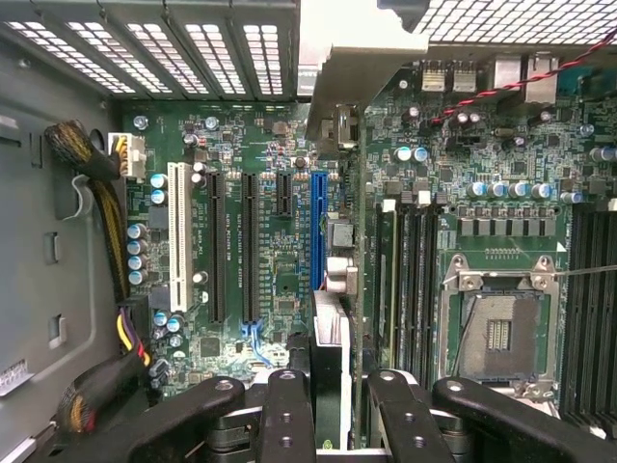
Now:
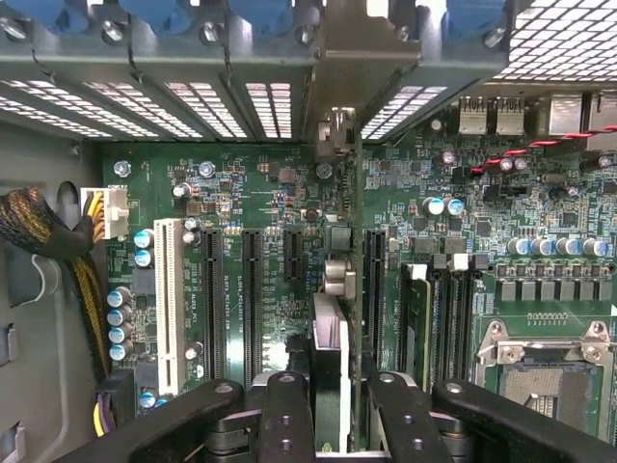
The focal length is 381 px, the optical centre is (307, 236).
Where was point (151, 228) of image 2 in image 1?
[165, 171]
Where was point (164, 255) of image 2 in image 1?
[176, 192]
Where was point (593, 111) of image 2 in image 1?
[530, 69]
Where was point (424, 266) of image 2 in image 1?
[393, 201]
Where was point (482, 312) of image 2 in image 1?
[446, 247]
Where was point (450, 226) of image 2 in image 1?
[418, 172]
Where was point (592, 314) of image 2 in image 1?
[540, 250]
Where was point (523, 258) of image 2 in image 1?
[480, 201]
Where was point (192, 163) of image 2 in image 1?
[199, 118]
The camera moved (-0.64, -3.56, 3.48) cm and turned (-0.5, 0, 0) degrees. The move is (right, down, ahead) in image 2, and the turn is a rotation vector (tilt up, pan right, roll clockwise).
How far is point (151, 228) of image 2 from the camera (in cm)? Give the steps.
Same point in image 1: (165, 171)
Lens distortion: small
With the camera's turn undone = (165, 171) rotated by (0.5, 0, 0) degrees = (165, 168)
Disparity in y = 168 - 228 = -60 px
Pixels from centre = 168 - 236 = -68 px
Depth = (focal length × move down - pixels from centre × move ahead) / disparity = (381 × (-3.56) - (-68) × 3.48) / (-60) = (-1356.36 - (-236.64)) / (-60) = -1119.72 / (-60) = 18.7 cm
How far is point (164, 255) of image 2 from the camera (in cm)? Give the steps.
Same point in image 1: (176, 192)
Lens distortion: small
With the camera's turn undone = (176, 192) rotated by (0.5, 0, 0) degrees = (176, 189)
Disparity in y = 189 - 255 = -66 px
Pixels from centre = 189 - 236 = -47 px
Depth = (focal length × move down - pixels from centre × move ahead) / disparity = (381 × (-3.56) - (-47) × 3.48) / (-66) = (-1356.36 - (-163.56)) / (-66) = -1192.8 / (-66) = 18.1 cm
